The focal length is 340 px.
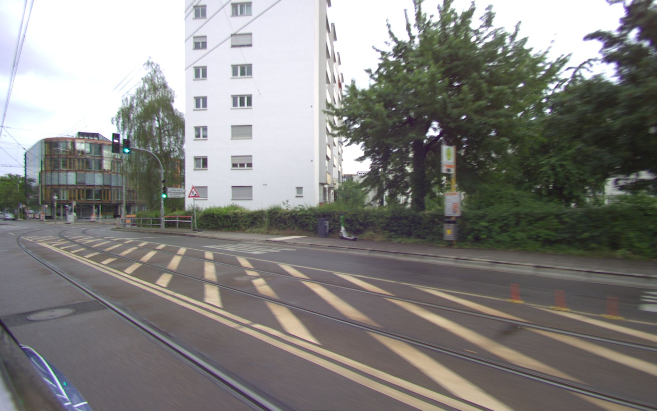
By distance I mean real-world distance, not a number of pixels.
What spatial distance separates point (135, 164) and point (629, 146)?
39095mm

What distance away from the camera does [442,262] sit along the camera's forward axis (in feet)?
32.5

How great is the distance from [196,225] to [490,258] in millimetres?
21107

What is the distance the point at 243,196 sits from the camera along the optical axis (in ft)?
104

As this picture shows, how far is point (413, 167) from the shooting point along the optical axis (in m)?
15.6

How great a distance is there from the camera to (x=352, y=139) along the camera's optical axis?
20.2 metres

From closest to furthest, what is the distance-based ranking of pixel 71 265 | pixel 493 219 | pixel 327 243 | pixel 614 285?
1. pixel 614 285
2. pixel 71 265
3. pixel 493 219
4. pixel 327 243

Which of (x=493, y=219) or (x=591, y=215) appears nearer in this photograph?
(x=591, y=215)

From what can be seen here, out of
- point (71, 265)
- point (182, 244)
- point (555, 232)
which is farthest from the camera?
point (182, 244)

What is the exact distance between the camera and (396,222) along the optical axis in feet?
46.2

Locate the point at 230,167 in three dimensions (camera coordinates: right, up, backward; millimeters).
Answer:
(-8662, 3292, -31744)

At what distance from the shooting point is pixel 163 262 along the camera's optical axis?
33.5 ft

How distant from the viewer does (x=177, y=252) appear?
1296 centimetres

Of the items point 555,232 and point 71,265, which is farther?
point 555,232

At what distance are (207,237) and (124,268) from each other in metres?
11.3

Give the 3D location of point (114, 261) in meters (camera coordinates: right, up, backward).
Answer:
(-6.52, -1.72, -10.65)

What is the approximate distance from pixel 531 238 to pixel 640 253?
256cm

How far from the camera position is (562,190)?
19186 mm

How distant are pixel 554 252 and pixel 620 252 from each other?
4.93ft

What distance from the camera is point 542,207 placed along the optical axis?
435 inches

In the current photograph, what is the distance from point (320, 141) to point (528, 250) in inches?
1001

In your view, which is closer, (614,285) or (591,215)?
(614,285)

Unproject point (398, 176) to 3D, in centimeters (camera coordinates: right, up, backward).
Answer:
(395, 141, -1794)
